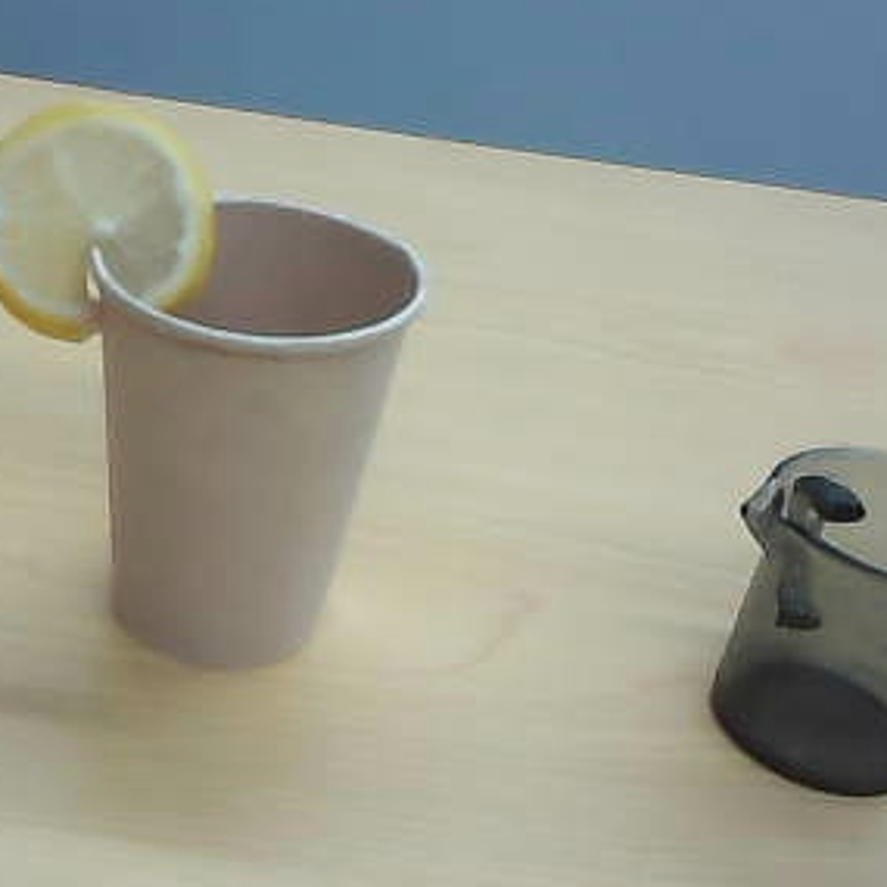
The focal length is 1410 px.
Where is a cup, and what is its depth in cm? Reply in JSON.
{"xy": [244, 396], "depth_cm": 28.5}
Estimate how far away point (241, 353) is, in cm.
27.7
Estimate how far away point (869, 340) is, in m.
0.544
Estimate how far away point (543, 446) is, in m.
0.445
